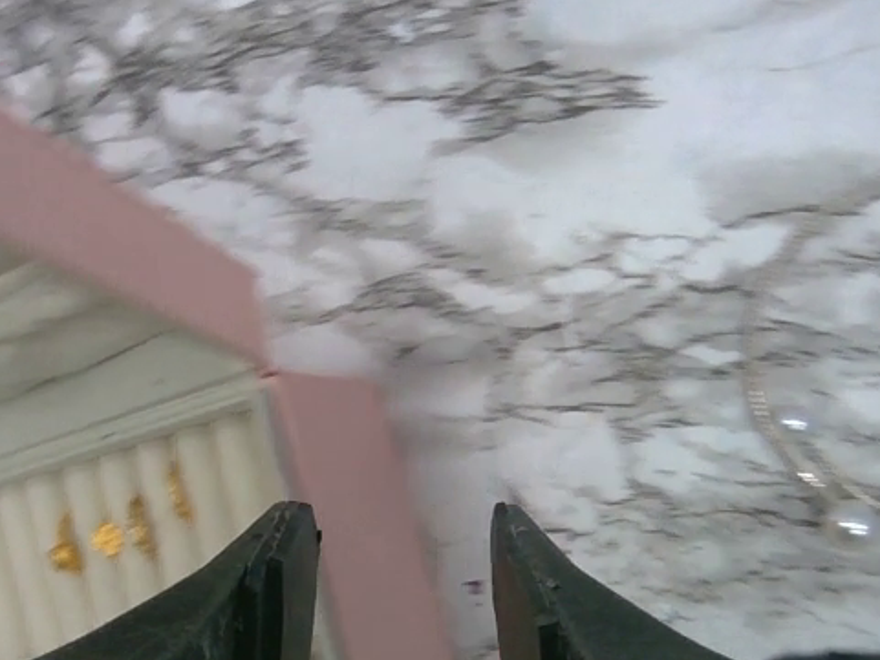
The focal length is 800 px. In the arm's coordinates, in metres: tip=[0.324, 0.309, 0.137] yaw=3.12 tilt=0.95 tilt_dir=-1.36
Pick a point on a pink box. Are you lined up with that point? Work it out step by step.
Pink box: at (15, 202)
Going straight down, the gripper lands at: (528, 492)
Gap right in the image ≈ -0.054 m
Gap up in the image ≈ 0.055 m
Image right, in the arm's axes = (cos(yaw), sin(yaw)) = (cos(3.12), sin(3.12)) = (-1.000, 0.022)
Image up, in the arm's axes = (-sin(yaw), cos(yaw)) = (-0.022, -1.000)
Move = gap right × image right + gap up × image up = -0.054 × (-1.000, 0.022) + 0.055 × (-0.022, -1.000) = (0.053, -0.056) m
Target = tip + move = (0.324, 0.309) + (0.053, -0.056) = (0.377, 0.253) m
Distance to move = √(0.053² + (-0.056)²) = 0.077 m
Lined up (within 0.02 m)? 0.077 ≥ 0.02, so no
